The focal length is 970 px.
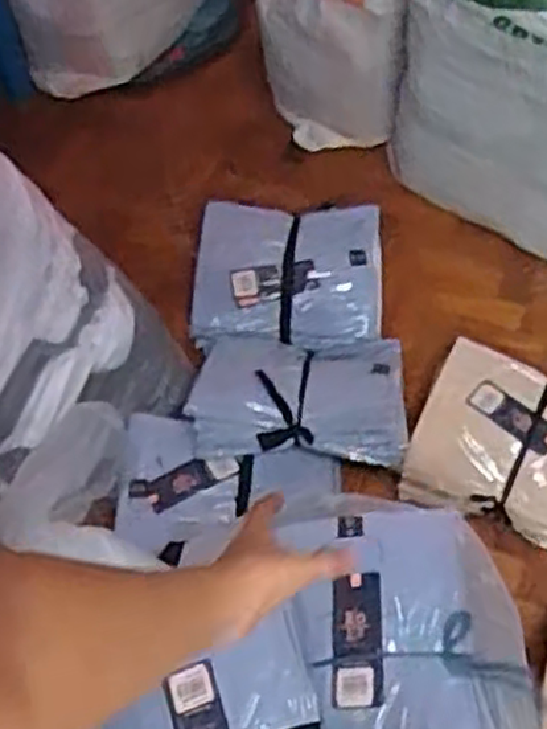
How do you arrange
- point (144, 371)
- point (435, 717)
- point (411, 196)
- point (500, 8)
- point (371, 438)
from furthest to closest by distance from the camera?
point (411, 196) → point (144, 371) → point (371, 438) → point (500, 8) → point (435, 717)

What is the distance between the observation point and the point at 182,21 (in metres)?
1.738

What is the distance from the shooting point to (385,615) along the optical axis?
928 mm

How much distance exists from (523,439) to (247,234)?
0.472 meters

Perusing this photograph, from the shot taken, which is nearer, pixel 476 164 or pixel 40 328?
pixel 40 328

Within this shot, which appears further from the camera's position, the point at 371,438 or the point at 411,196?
the point at 411,196

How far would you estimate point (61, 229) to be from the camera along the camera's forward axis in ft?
3.885

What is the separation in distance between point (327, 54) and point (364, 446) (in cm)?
60.4

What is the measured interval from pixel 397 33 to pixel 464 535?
2.212ft

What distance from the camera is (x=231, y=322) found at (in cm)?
135.7

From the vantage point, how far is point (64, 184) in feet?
4.923

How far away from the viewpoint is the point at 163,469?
4.038ft

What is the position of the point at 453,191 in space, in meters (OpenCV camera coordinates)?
(0.272, -0.262, 1.435)

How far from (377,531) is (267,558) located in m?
0.418

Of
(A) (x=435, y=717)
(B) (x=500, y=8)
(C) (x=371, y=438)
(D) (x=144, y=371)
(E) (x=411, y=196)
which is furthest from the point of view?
(E) (x=411, y=196)

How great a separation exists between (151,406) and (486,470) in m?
0.456

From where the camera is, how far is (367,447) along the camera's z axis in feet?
3.927

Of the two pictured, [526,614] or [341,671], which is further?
[526,614]

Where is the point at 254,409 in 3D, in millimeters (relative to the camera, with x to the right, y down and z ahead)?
(-23, 55, 1219)

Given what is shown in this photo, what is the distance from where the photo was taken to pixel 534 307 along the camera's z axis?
4.558 feet

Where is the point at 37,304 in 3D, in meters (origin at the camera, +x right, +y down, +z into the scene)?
(-0.283, -0.073, 1.182)

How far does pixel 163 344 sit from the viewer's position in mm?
1312

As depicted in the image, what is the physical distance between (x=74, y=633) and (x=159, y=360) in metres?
0.921
